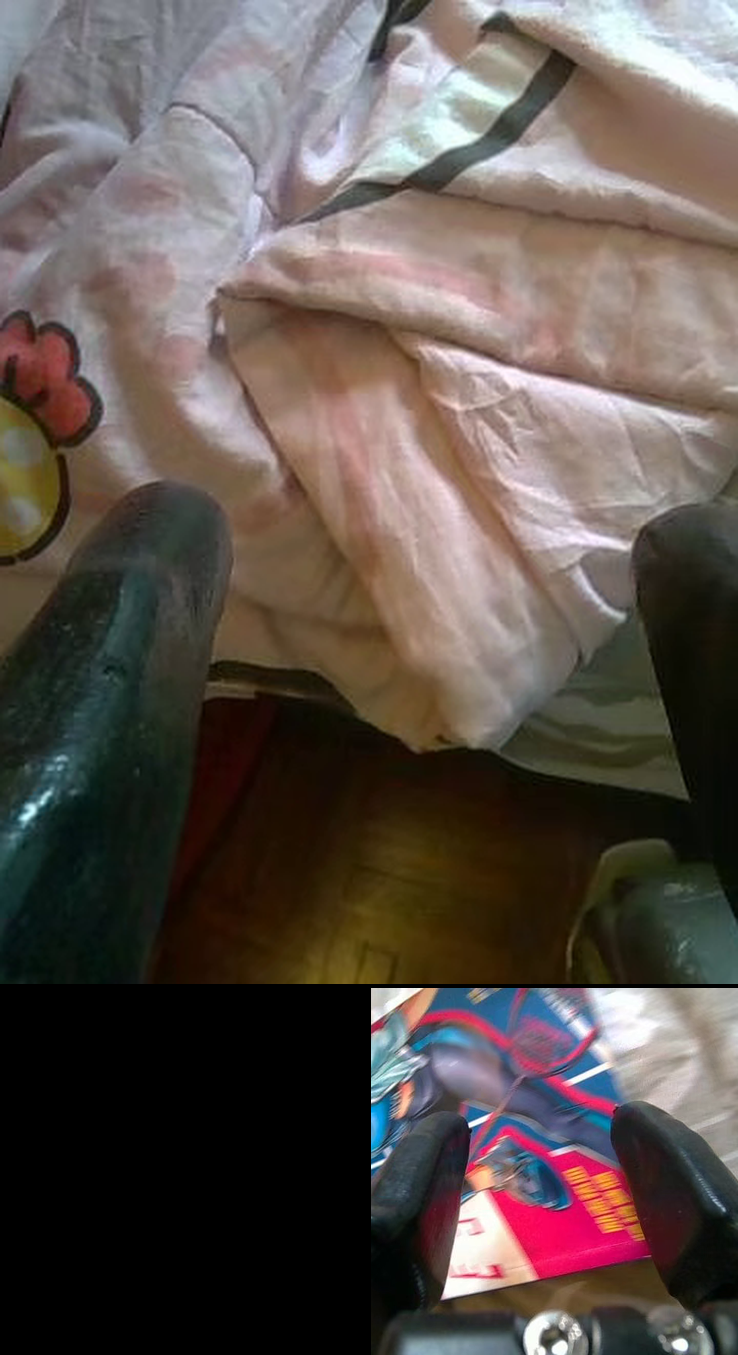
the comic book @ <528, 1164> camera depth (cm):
12.2
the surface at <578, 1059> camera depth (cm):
12.0
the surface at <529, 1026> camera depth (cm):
12.7
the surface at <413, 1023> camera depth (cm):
14.8
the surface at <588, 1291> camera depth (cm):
12.1
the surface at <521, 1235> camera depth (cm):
11.9
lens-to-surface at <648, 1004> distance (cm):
12.8
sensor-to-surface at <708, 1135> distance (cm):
11.4
